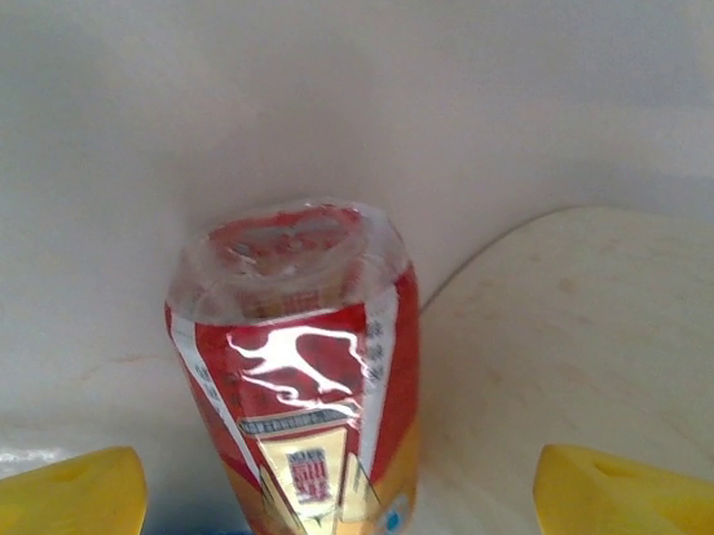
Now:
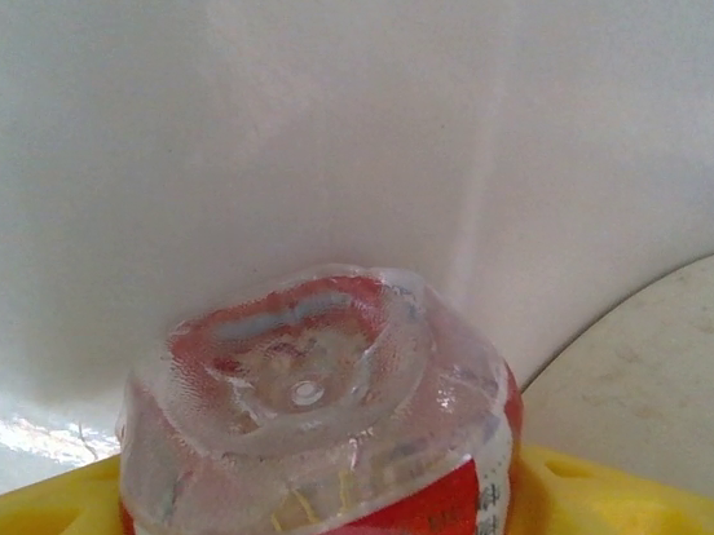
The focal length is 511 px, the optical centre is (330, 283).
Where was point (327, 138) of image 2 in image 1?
[260, 128]
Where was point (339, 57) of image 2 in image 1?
[264, 74]
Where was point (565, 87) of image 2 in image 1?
[420, 93]
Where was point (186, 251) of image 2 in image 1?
[167, 204]
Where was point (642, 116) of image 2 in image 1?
[477, 113]
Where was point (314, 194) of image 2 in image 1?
[253, 165]
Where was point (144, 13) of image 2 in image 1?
[139, 48]
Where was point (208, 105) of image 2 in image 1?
[180, 106]
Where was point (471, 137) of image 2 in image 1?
[358, 127]
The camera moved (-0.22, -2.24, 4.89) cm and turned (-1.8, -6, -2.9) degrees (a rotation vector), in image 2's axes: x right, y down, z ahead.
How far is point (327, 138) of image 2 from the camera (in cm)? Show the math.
In image 1: (260, 128)
Lens distortion: small
Without the rotation = (260, 128) rotated by (1.8, 6, 2.9) degrees = (322, 110)
Disparity in y = 110 − 138 = -28 px
Pixels from centre = 110 − 283 = -173 px
Depth = (focal length × move down − pixels from centre × move ahead) ÷ disparity = (511 × (-2.24) − (-173) × 4.89) ÷ (-28) = (-1144.64 − (-845.97)) ÷ (-28) = -298.67 ÷ (-28) = 10.7 cm
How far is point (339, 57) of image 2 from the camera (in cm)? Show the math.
In image 1: (264, 74)
Lens distortion: small
Without the rotation = (264, 74) rotated by (1.8, 6, 2.9) degrees = (328, 55)
Disparity in x = 328 − 339 = -11 px
Pixels from centre = 328 − 330 = -2 px
Depth = (focal length × move right − pixels from centre × move ahead) ÷ disparity = (511 × (-0.22) − (-2) × 4.89) ÷ (-11) = (-112.42 − (-9.78)) ÷ (-11) = -102.64 ÷ (-11) = 9.3 cm
